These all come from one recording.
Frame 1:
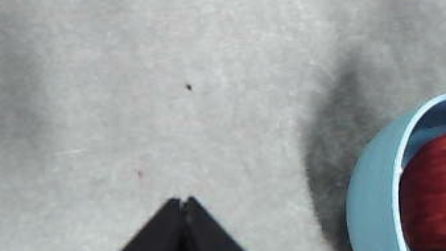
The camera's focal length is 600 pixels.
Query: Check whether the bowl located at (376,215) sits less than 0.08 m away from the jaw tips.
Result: No.
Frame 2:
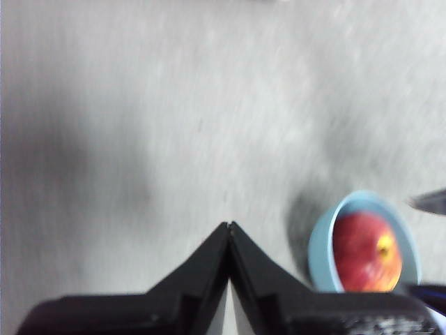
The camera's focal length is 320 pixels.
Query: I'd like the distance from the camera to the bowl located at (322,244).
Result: I'd say 0.279 m.
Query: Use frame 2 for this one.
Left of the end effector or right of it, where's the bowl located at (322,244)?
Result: Confirmed: right.
